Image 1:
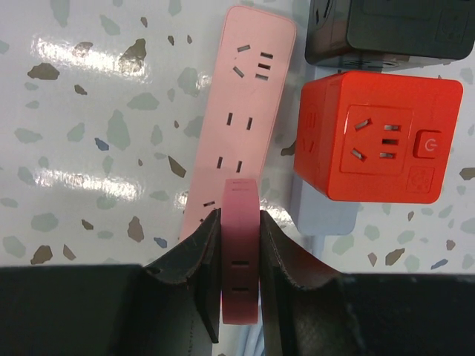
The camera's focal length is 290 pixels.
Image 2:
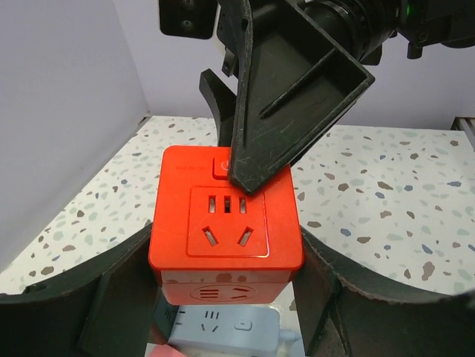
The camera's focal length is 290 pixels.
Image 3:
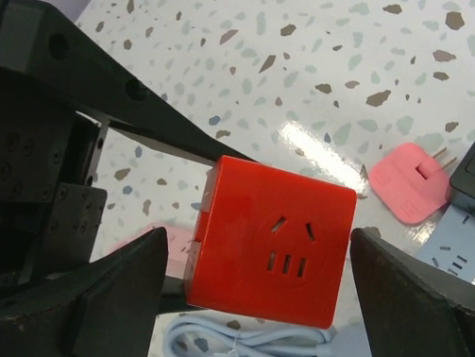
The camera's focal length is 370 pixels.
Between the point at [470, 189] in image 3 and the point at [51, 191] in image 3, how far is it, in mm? 244
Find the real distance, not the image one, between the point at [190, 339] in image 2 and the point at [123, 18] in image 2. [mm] 678
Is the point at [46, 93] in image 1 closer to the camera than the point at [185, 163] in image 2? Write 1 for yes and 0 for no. 0
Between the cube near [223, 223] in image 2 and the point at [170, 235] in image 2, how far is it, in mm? 21
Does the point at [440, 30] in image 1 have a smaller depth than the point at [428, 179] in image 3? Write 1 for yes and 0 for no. 1
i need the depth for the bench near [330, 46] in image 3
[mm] 404
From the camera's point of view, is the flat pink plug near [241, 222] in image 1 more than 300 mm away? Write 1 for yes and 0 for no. 0
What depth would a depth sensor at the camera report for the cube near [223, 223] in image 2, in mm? 115
